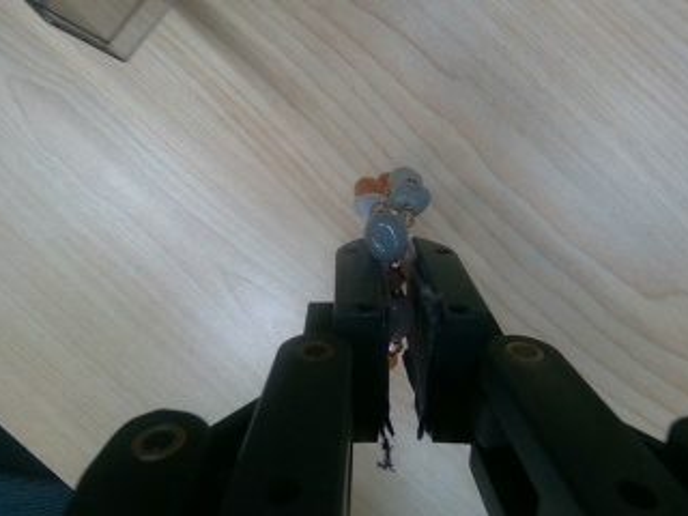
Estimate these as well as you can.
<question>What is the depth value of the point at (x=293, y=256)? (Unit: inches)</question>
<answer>8.2 in</answer>
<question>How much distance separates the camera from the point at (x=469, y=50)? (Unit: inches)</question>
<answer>7.8 in</answer>
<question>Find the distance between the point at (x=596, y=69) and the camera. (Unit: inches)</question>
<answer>7.7 in</answer>
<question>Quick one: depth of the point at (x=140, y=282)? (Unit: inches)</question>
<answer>8.4 in</answer>
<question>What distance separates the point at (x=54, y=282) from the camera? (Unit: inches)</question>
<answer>8.5 in</answer>
